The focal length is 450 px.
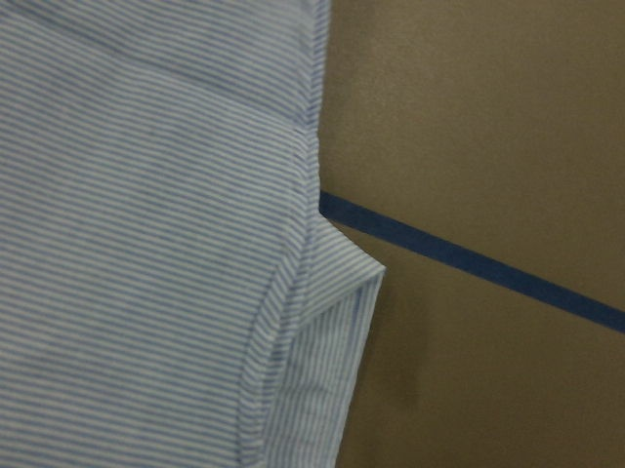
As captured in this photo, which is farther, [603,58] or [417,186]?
[603,58]

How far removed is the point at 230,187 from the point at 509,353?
140mm

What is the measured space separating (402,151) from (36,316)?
15.0 cm

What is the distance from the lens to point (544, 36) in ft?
0.731

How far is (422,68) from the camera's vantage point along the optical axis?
7.91 inches

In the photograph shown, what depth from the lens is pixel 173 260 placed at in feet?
0.516

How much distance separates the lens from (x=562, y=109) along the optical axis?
222 millimetres

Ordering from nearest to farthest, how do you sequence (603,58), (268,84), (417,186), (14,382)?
(14,382) < (268,84) < (417,186) < (603,58)

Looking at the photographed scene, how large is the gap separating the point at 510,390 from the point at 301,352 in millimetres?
99

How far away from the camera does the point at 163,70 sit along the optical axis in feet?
0.540

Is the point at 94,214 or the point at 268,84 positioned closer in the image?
the point at 94,214

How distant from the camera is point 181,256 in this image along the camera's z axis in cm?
15.8

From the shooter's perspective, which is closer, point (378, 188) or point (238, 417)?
point (238, 417)

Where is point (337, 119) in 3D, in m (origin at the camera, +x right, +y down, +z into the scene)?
(0.010, -0.047, 0.188)

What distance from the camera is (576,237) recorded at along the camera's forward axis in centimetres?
21.7

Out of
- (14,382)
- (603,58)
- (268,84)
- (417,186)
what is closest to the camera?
(14,382)

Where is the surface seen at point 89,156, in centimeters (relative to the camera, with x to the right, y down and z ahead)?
(-7.7, -2.6, 15.5)

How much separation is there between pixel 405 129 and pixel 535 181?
0.229 feet

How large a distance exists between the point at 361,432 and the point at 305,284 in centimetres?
6.5

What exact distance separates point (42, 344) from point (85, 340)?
0.041ft

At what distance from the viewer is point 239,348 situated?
161 millimetres

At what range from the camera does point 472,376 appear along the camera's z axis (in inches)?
7.63

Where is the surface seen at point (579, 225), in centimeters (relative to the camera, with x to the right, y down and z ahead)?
(12.9, -0.3, 21.8)
